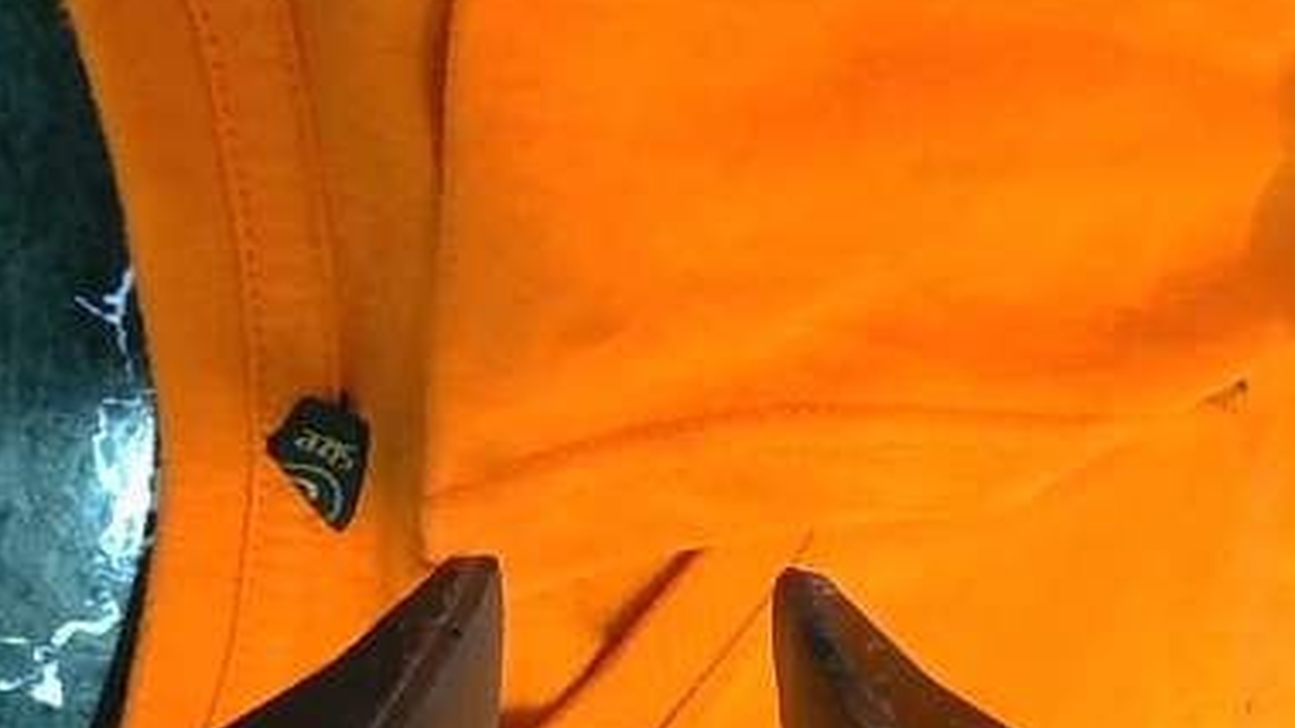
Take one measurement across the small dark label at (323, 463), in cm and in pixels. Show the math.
Physical size ≈ 1.1 cm
Edges: (301, 486), (364, 423)
Apparent size = sqrt((364 - 301)^2 + (486 - 423)^2) = 89 px
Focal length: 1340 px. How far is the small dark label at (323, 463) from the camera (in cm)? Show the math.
Depth = focal length * physical size / apparent size = 1340 * 1.1 / 89 = 16.6 cm
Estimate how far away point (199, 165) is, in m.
0.147
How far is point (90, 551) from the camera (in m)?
0.167
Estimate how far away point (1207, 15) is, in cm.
18.9
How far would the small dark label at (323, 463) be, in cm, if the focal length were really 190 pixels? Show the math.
Depth = focal length * physical size / apparent size = 190 * 1.1 / 89 = 2.3 cm
